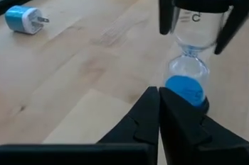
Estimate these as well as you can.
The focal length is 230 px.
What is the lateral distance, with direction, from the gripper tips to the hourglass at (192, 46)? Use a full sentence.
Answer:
Seen from the wrist camera, the hourglass at (192, 46) is offset from the fingertips by 3.0 cm right.
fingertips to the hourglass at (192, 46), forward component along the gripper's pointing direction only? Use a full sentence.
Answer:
Ignoring sideways offset, the hourglass at (192, 46) is ahead of the fingertips along the gripper's pointing direction by 5.8 cm.
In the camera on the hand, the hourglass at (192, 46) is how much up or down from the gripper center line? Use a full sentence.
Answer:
The end-effector-frame vertical offset from the gripper line to the hourglass at (192, 46) comes out to 0.6 cm up.
